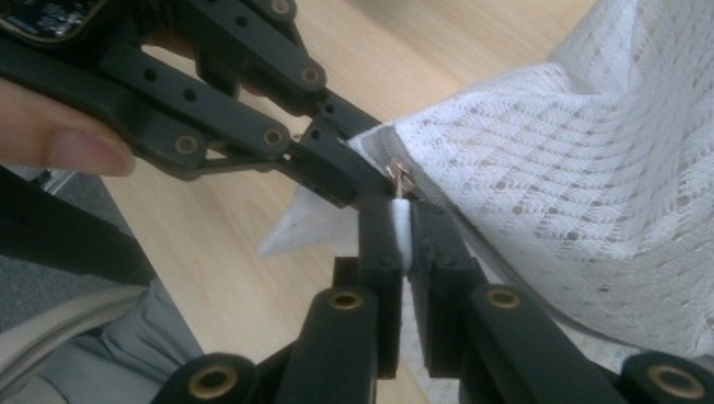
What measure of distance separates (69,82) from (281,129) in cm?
4.9

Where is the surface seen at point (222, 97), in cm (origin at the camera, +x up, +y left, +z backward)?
(2.7, 3.5, -10.7)

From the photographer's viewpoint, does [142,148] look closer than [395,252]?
No

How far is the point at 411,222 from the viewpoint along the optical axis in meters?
0.093

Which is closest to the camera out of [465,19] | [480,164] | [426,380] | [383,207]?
[383,207]

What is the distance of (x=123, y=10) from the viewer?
10.3 cm

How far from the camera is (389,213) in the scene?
0.306 feet

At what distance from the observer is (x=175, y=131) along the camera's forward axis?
0.335 feet

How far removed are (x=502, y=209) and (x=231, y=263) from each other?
0.489 ft

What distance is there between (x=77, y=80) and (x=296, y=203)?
70mm

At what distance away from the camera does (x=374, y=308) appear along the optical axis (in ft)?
0.216

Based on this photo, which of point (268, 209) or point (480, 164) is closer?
point (480, 164)

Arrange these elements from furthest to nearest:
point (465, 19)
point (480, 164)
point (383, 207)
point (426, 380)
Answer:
point (465, 19) → point (426, 380) → point (480, 164) → point (383, 207)

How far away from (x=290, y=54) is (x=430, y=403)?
0.145 metres

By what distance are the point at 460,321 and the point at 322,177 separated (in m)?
0.063

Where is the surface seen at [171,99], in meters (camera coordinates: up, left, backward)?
(0.026, 0.046, -0.102)

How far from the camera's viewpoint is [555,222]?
0.386 ft

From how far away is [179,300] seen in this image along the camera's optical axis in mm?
218

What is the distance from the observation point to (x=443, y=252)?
76 mm

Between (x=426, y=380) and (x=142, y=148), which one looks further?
(x=426, y=380)

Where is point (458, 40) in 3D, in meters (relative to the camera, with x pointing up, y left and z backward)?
(0.085, -0.053, -0.211)

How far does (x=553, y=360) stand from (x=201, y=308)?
7.70 inches

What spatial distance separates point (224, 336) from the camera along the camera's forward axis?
205mm
